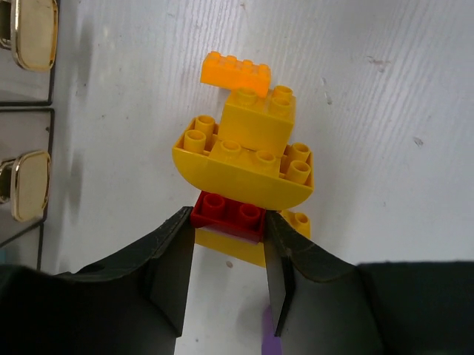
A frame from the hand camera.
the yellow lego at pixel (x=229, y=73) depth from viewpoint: 5.2 in
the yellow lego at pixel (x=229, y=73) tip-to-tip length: 1.3 in
